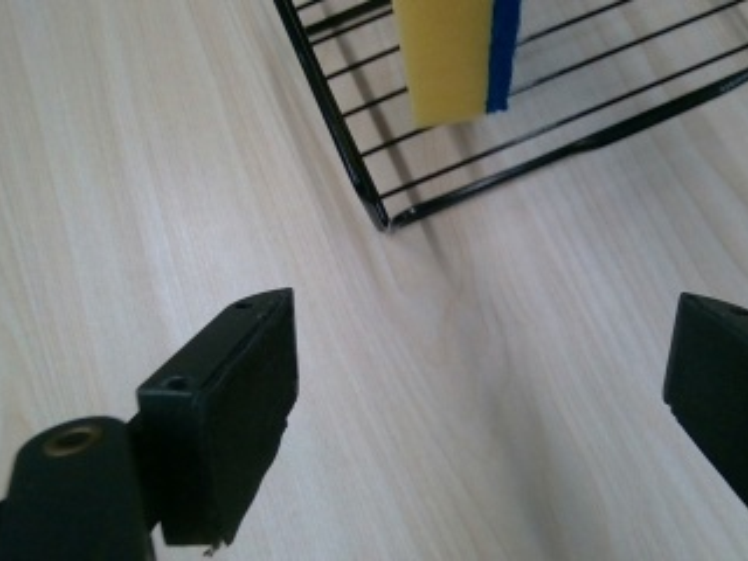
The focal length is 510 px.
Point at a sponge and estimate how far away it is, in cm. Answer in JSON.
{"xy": [459, 33], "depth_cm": 13.8}
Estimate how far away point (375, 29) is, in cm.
23.1
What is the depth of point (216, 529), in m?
0.069
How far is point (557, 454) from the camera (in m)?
0.183
